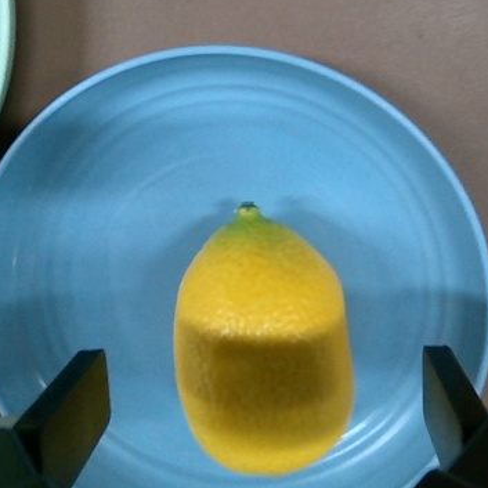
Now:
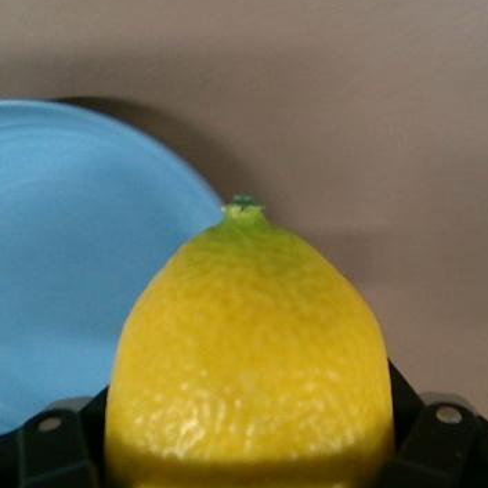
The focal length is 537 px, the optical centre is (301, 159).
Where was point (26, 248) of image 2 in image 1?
[201, 236]
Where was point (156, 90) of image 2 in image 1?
[364, 45]
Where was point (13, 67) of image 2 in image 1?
[196, 20]
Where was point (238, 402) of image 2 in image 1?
moved
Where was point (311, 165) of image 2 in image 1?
out of view
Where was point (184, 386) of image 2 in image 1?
moved
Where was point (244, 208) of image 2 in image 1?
moved
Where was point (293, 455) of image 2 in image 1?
moved
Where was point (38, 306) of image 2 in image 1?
hidden
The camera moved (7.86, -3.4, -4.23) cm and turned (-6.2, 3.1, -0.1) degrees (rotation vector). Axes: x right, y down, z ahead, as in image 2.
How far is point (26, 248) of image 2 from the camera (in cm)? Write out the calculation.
Match in image 1: (201, 236)
Lens distortion: small
Corrected for the turn = (201, 236) rotated by (6.2, -3.1, 0.1) degrees = (172, 178)
Shift in x = 172 − 26 = 146 px
Pixels from centre = 172 − 301 = -129 px
Depth = (focal length × move right − pixels from centre × move ahead) ÷ shift = (537 × 7.86 − (-129) × (-4.23)) ÷ 146 = (4220.82 − 545.67) ÷ 146 = 3675.15 ÷ 146 = 25.2 cm
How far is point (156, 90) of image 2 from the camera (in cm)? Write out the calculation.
Match in image 1: (364, 45)
Lens distortion: small
Corrected for the turn = (364, 45) rotated by (6.2, -3.1, 0.1) degrees = (336, -17)
Shift in x = 336 − 156 = 180 px
Pixels from centre = 336 − 301 = 35 px
Depth = (focal length × move right − pixels from centre × move ahead) ÷ shift = (537 × 7.86 − 35 × (-4.23)) ÷ 180 = (4220.82 − (-148.05)) ÷ 180 = 4368.87 ÷ 180 = 24.3 cm
